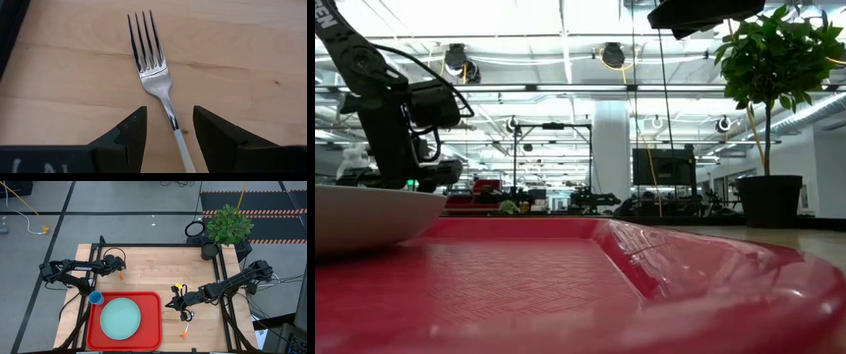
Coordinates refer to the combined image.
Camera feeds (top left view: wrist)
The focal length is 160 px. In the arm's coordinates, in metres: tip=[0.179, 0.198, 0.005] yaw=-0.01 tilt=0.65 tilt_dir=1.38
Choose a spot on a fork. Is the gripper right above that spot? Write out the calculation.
Fork: at (153, 72)
Going straight down, the gripper lands at: (163, 118)
Error right in the picture ≈ -0.008 m
Error up in the picture ≈ 0.039 m
Picture right, in the arm's axes = (cos(yaw), sin(yaw)) = (cos(-0.01), sin(-0.01)) = (1.000, -0.010)
Picture up, in the arm's axes = (-sin(yaw), cos(yaw)) = (0.010, 1.000)
Move = error right × picture right + error up × picture up = -0.008 × (1.000, -0.010) + 0.039 × (0.010, 1.000) = (-0.008, 0.039) m
Goal = tip + move = (0.179, 0.198) + (-0.008, 0.039) = (0.171, 0.237) m
Distance to move = √((-0.008)² + 0.039²) = 0.040 m
Lined up (within 0.02 m)? 0.040 ≥ 0.02, so no
